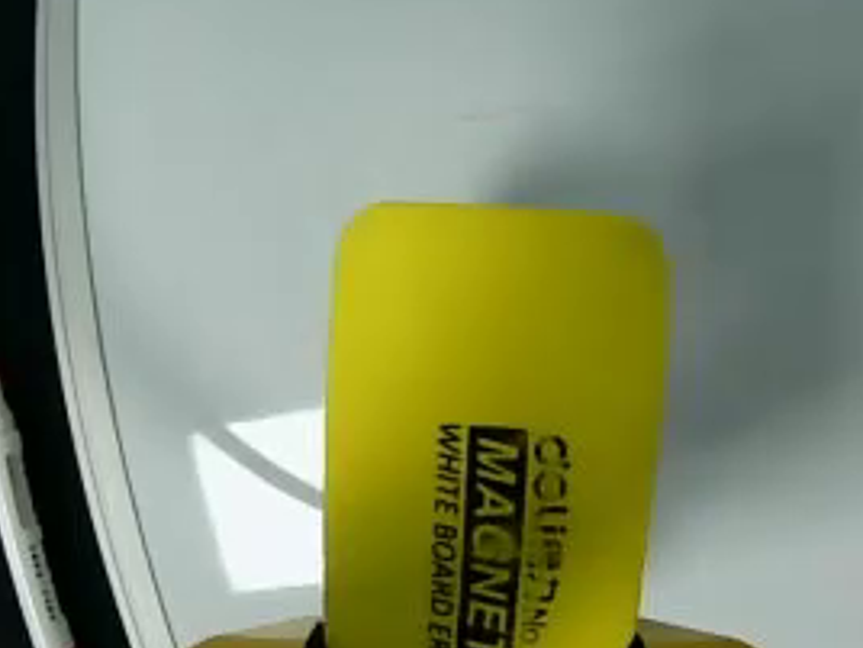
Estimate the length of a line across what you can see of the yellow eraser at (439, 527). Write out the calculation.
True size: about 4.3 cm
Edge pixels: (327, 522), (645, 539)
Size in pixels = sqrt((645 - 327)^2 + (539 - 522)^2) = 318 px
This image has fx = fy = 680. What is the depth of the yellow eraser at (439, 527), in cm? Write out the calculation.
Depth = focal length * true size / size in pixels = 680 * 4.3 / 318 = 9.2 cm
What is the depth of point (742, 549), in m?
0.18
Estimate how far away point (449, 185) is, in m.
0.17
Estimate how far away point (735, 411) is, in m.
0.17
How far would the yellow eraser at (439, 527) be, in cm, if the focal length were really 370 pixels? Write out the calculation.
Depth = focal length * true size / size in pixels = 370 * 4.3 / 318 = 5.0 cm
